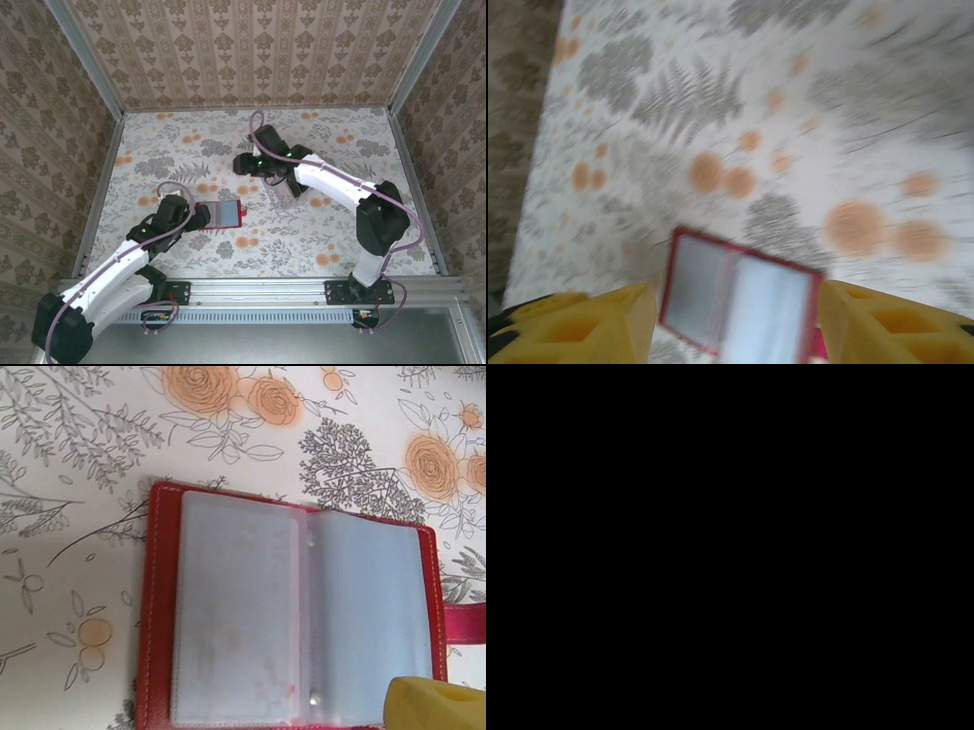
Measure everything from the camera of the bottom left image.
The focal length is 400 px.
Which is the shorter reach from the fingertips, the red strap at (475,622) or the card holder at (296,622)?
1) the card holder 2) the red strap
=> 1
